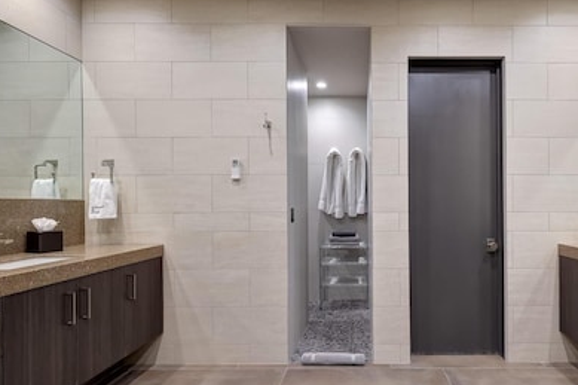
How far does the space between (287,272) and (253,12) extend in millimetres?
1910

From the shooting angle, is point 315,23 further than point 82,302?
Yes

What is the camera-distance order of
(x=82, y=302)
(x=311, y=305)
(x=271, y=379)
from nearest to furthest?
(x=82, y=302), (x=271, y=379), (x=311, y=305)

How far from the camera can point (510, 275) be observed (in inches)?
114

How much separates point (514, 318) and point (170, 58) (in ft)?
10.3

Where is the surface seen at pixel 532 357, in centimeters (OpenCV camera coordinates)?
(177, 120, 284)

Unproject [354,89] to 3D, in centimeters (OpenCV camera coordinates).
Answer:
(78, -118, 493)

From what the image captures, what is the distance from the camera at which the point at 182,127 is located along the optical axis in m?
3.28

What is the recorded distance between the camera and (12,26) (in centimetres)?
287

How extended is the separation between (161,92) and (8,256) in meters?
1.42

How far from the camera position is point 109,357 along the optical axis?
2598 mm

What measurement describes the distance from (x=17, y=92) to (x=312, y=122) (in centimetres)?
305

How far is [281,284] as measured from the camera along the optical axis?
3.14 metres

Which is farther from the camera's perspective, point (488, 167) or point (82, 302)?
point (488, 167)

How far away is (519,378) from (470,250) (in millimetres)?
948

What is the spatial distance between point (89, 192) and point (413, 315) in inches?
99.2

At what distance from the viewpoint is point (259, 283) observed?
10.4ft

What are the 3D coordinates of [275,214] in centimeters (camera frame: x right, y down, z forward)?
(-8, 17, 317)

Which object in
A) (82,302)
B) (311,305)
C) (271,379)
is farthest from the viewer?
(311,305)

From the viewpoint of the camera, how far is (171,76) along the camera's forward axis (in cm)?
330

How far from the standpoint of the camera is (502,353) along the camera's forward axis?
2.97 m

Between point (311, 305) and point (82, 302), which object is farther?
point (311, 305)

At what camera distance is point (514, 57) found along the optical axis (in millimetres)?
2972
